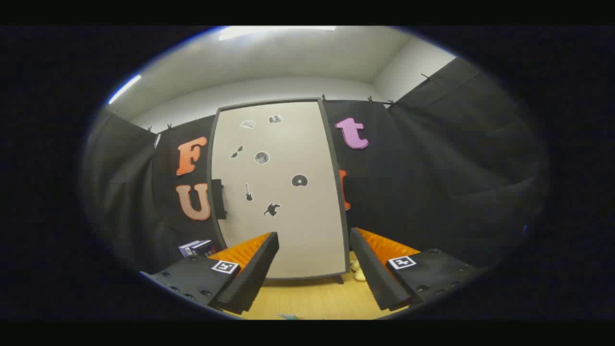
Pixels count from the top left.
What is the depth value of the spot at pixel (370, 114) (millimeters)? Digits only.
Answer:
1000
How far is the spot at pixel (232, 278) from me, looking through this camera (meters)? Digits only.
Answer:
0.058
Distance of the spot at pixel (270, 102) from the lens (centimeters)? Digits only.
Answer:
49.9
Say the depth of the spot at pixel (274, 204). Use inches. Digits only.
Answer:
16.9
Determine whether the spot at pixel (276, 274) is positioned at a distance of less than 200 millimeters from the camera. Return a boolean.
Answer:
false
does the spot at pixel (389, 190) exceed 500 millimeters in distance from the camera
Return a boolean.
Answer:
true
